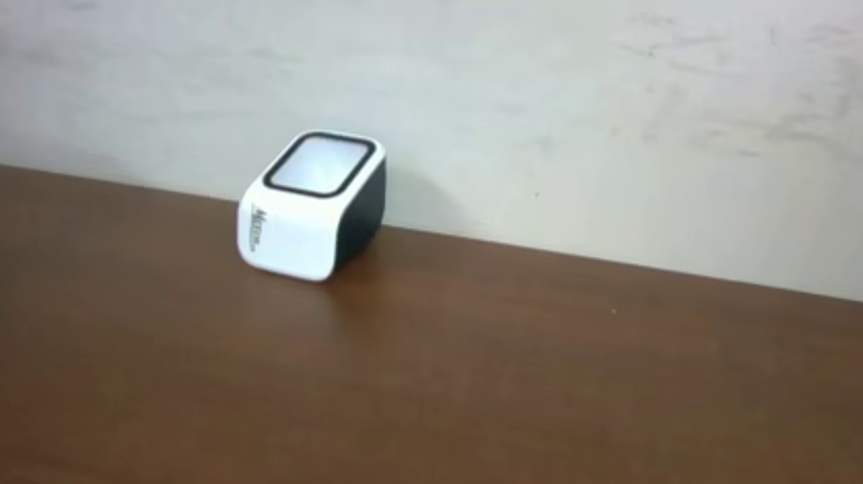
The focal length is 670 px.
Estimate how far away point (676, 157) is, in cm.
56.4
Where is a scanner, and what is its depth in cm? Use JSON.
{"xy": [314, 206], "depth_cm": 52.0}
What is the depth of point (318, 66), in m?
0.60
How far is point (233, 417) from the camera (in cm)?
38.6
